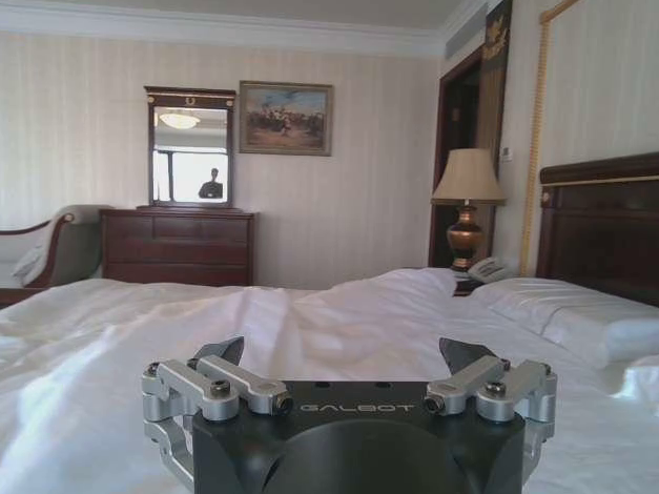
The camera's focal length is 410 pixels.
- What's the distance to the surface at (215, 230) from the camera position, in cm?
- About 311.5 centimeters.
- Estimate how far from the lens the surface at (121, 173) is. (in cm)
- Estimated at 345.1 centimeters.
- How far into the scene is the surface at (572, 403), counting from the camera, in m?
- Around 0.882 meters.
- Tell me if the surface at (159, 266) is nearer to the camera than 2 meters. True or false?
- False
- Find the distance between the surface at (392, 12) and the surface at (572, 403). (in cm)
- It comes to 320.5 centimeters.
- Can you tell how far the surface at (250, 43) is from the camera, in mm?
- Estimated at 3439 millimeters.
